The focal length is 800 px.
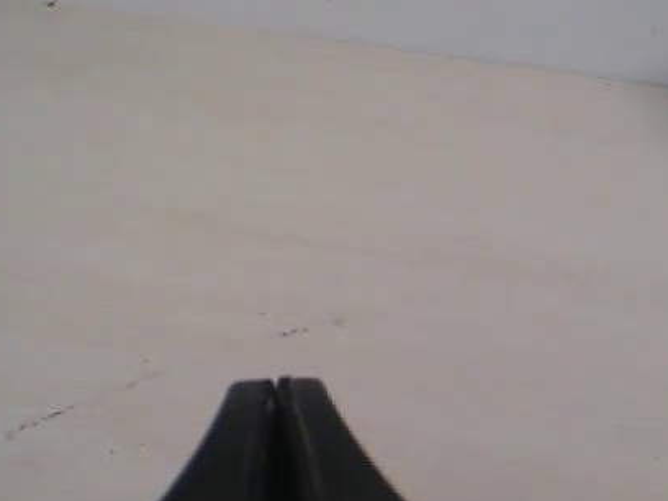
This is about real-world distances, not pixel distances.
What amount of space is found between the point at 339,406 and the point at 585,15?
16.65 inches

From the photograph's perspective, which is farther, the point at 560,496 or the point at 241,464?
the point at 560,496

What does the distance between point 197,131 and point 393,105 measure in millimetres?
149

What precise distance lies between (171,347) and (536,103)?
14.55 inches

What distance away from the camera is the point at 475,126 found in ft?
1.886

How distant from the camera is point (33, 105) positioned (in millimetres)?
523

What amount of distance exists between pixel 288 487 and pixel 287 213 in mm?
369

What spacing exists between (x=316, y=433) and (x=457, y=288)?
13.23 inches

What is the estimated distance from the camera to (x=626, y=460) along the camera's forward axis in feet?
1.156

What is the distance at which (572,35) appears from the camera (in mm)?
647

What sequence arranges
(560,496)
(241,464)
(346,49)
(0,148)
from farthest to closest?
(346,49) > (0,148) > (560,496) > (241,464)

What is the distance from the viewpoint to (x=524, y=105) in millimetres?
610

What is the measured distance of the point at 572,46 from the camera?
65.3 centimetres

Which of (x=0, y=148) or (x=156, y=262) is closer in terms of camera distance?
(x=156, y=262)

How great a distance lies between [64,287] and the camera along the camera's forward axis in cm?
38.7

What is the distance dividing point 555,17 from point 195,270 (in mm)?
384

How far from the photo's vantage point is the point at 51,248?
0.410m

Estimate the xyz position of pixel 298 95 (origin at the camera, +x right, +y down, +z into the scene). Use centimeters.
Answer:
(-2.5, -11.2, 58.0)

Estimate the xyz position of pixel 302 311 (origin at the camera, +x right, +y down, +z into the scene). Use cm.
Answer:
(-1.6, 3.0, 39.6)

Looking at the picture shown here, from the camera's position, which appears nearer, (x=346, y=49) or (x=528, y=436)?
(x=528, y=436)

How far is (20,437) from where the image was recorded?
0.315 metres

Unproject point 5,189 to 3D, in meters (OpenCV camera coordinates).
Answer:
(-0.186, -0.035, 0.445)

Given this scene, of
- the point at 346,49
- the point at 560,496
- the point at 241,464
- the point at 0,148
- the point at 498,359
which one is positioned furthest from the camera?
the point at 346,49
